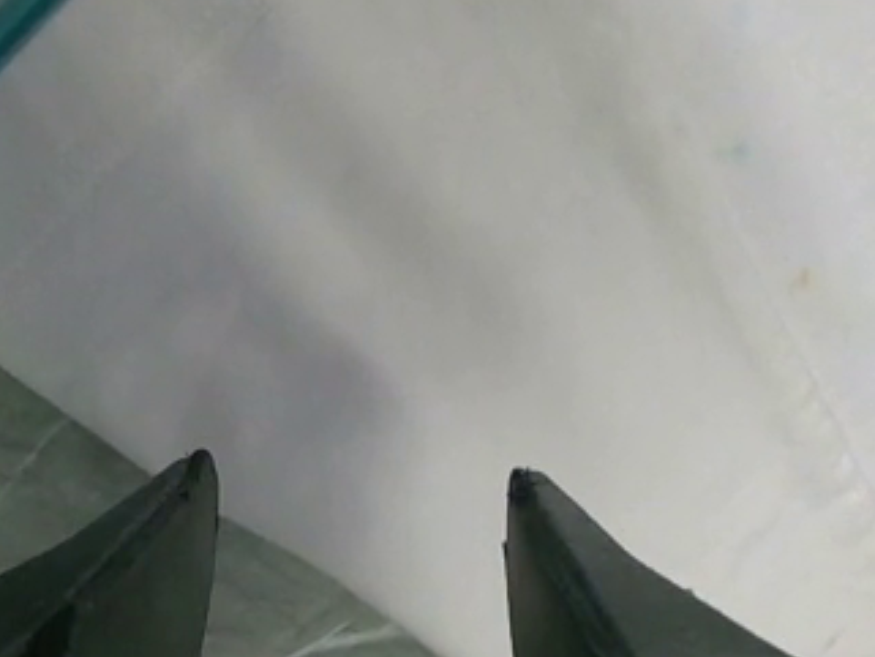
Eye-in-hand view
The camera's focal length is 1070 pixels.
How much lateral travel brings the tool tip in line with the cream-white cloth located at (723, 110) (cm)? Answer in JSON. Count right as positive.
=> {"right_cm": 6.8}
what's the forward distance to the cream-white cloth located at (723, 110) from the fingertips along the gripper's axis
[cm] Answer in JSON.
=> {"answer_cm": 9.2}
